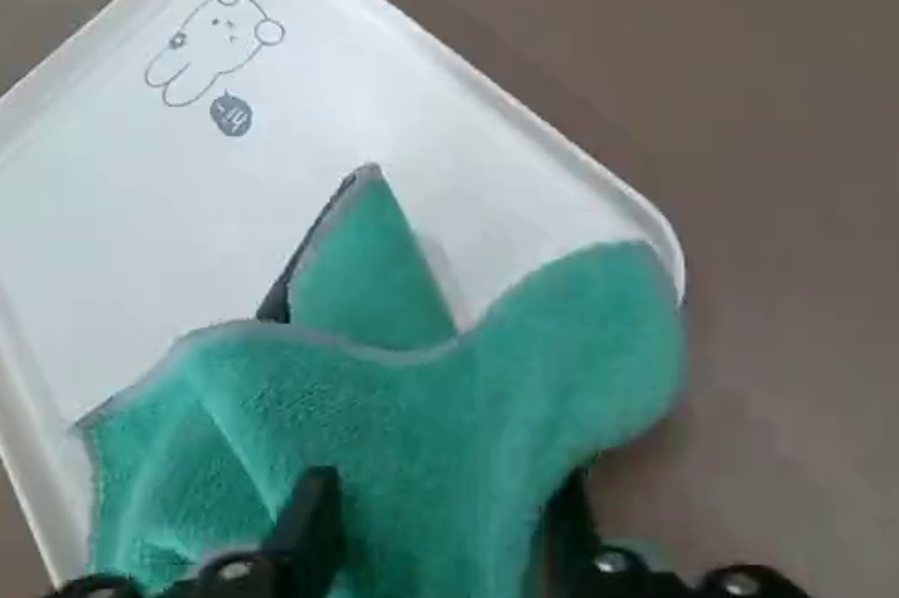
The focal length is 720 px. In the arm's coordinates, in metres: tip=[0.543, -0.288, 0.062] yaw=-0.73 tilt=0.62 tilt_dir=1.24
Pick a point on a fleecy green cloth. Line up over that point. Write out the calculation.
Fleecy green cloth: pixel (389, 427)
Going straight down, the gripper lands at: (446, 493)
Error right in the image: about -0.010 m
Error up in the image: about 0.014 m
Image right, in the arm's axes = (cos(yaw), sin(yaw)) = (cos(-0.73), sin(-0.73)) = (0.745, -0.667)
Image up, in the arm's axes = (-sin(yaw), cos(yaw)) = (0.667, 0.745)
Move = error right * image right + error up * image up = -0.010 * (0.745, -0.667) + 0.014 * (0.667, 0.745) = (0.002, 0.017) m
Goal = tip + move = (0.543, -0.288) + (0.002, 0.017) = (0.545, -0.271) m
Distance to move = sqrt(0.002^2 + 0.017^2) = 0.017 m
Lined up before the move (within 0.02 m)? 0.017 < 0.02, so yes
